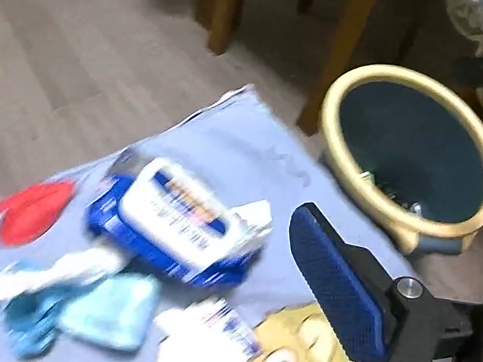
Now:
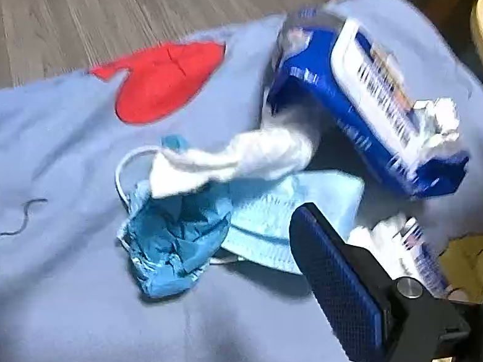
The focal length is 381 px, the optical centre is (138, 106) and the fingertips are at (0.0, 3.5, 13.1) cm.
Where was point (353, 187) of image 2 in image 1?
[147, 287]
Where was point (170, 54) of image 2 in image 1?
[36, 194]
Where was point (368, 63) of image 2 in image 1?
[163, 195]
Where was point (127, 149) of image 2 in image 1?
[7, 264]
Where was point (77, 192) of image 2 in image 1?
out of view
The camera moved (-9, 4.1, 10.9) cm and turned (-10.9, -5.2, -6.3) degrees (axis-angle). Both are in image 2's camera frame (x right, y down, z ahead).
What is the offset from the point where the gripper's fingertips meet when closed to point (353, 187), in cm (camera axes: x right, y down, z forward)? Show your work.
Same point in image 1: (147, 287)
Lens distortion: too large to triangulate
Depth ≈ 16.5 cm
Right of the camera ≈ 10.7 cm
Down from the camera ≈ 4.1 cm
Offset = (right, down, depth) - fingertips = (10.7, 4.1, 16.5) - (0.0, 3.5, 13.1) = (10.7, 0.6, 3.4) cm
Between the fingers? no
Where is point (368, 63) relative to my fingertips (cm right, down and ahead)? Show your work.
Same point in image 1: (163, 195)
Lens distortion: too large to triangulate
Depth ≈ 18.7 cm
Right of the camera ≈ 13.1 cm
Down from the camera ≈ -2.4 cm
Offset = (right, down, depth) - fingertips = (13.1, -2.4, 18.7) - (0.0, 3.5, 13.1) = (13.1, -5.9, 5.6) cm
Between the fingers? no
